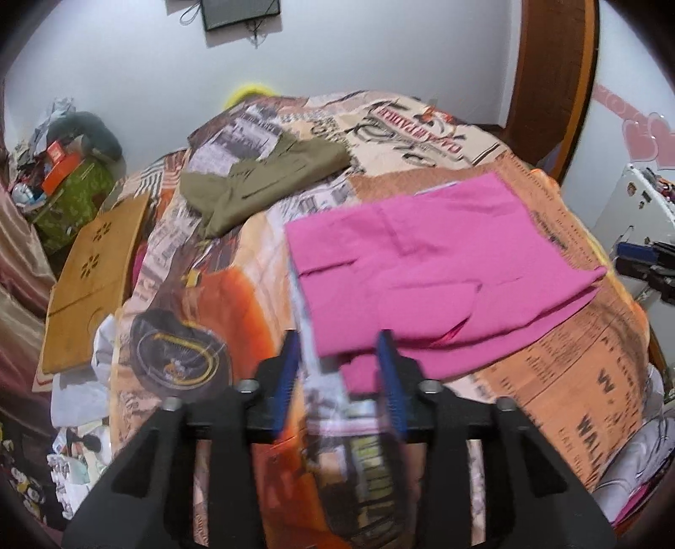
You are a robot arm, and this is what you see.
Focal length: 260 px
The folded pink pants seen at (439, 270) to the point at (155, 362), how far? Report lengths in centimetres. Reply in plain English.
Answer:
A straight line from the folded pink pants seen at (439, 270) to the point at (155, 362) would be 31.3cm long.
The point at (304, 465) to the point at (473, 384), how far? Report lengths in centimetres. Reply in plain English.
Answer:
A straight line from the point at (304, 465) to the point at (473, 384) would be 12.6cm long.
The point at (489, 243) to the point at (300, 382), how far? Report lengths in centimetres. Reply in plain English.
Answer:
A straight line from the point at (489, 243) to the point at (300, 382) would be 23.9cm long.
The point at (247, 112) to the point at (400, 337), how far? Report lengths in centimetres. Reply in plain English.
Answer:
A straight line from the point at (247, 112) to the point at (400, 337) would be 73.1cm long.
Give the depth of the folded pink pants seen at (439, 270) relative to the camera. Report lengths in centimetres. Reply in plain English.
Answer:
Relative to the camera, the folded pink pants seen at (439, 270) sits at a depth of 21.9cm.
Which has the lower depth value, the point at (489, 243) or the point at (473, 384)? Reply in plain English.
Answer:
Looking at the point at (489, 243) and the point at (473, 384), the camera sits closer to the point at (473, 384).
